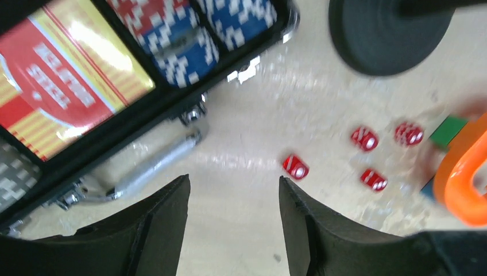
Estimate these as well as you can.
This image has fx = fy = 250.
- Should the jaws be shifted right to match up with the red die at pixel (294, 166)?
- Yes.
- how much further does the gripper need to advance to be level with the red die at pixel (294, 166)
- Ignoring sideways offset, the red die at pixel (294, 166) is ahead of the fingertips along the approach axis by 49mm.
